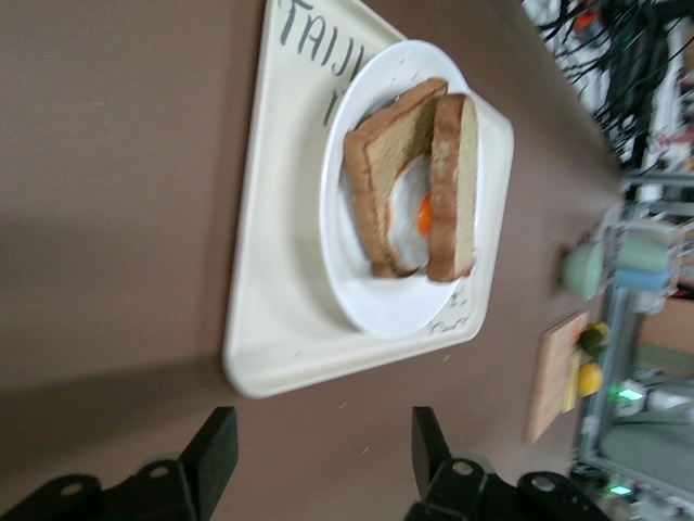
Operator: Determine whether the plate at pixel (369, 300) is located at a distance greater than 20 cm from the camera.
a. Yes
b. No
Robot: a.
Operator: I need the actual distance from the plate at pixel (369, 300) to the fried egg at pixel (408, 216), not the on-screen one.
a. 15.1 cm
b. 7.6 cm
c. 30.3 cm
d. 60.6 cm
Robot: b.
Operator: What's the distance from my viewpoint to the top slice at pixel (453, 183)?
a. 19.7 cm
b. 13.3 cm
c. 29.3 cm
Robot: c.
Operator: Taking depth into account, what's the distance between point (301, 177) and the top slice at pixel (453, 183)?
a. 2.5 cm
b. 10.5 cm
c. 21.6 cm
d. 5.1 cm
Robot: b.
